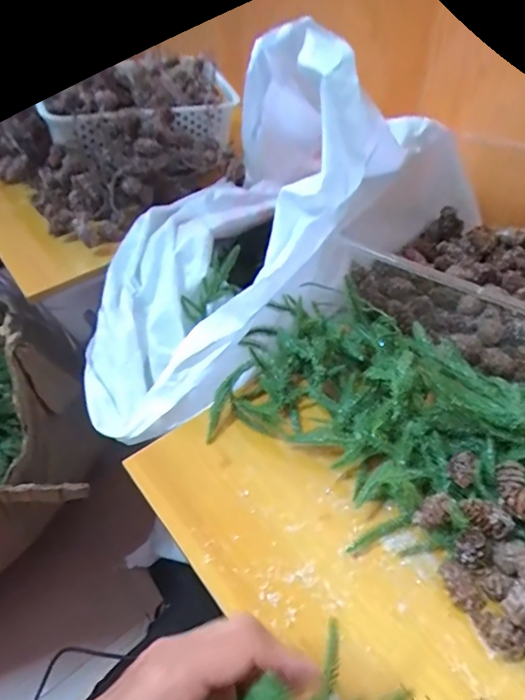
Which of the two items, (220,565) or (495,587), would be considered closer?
(495,587)

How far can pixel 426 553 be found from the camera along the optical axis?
397 mm

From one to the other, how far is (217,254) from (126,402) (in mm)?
213

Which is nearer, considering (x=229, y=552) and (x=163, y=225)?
(x=229, y=552)

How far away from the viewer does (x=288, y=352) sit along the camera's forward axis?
511 mm

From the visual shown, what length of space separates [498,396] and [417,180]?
335mm

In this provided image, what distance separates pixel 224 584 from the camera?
396 millimetres

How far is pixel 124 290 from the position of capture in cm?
63.0

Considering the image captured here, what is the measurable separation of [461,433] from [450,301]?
0.165 m

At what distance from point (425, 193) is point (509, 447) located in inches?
14.55

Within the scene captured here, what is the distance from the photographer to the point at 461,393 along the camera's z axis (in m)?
0.433

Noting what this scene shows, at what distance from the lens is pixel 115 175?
0.674 m

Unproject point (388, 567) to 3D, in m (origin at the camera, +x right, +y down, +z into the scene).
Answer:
(0.102, 0.176, 0.394)

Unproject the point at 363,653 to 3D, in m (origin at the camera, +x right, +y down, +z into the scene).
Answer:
(0.073, 0.220, 0.354)

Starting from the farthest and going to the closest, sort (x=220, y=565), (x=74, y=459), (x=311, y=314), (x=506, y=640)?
(x=74, y=459), (x=311, y=314), (x=220, y=565), (x=506, y=640)

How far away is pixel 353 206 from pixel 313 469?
25.7 centimetres

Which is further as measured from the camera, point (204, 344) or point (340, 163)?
point (204, 344)

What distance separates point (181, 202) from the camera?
688 millimetres

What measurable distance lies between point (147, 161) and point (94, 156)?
0.113 meters

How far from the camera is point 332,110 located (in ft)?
1.413

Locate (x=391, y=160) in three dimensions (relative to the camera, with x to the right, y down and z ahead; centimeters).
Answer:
(13.0, -19.1, 49.0)

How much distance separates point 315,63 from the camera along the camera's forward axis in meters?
0.422

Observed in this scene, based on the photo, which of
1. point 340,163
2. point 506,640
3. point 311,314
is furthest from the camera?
point 311,314
